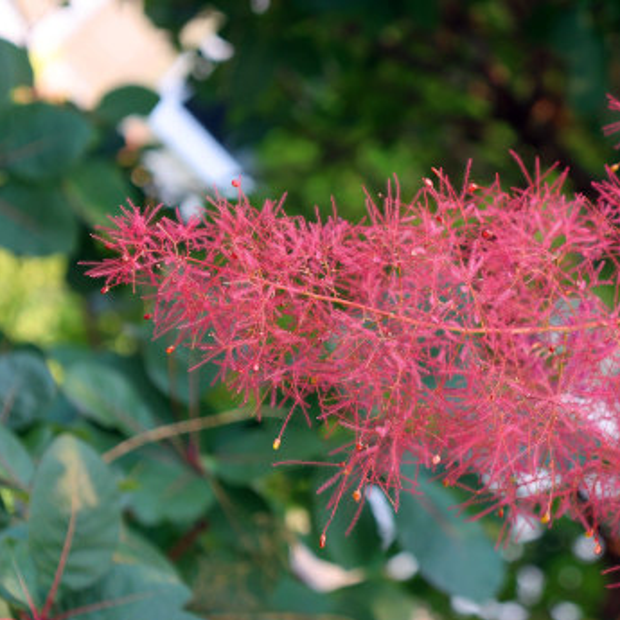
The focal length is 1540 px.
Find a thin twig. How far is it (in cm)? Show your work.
Location: (177, 432)
Opposite edges: (103, 455), (250, 410)
Size in pixels = √((250 − 103)² + (455 − 410)²) = 154 px
Physical size ≈ 5.6 cm
Distance = focal length × physical size ÷ size in pixels = 1540 × 5.6 ÷ 154 = 56.0 cm
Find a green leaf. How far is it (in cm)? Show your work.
Location: (72, 514)
Opposite edges: (70, 435), (72, 590)
Size in pixels = √((72 − 70)² + (590 − 435)²) = 155 px
Physical size ≈ 4.6 cm
Distance = focal length × physical size ÷ size in pixels = 1540 × 4.6 ÷ 155 = 45.7 cm
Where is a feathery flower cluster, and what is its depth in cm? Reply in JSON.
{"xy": [572, 363], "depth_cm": 38.4}
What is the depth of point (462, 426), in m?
0.39
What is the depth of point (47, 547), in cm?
45.5
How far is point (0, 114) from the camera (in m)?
0.60
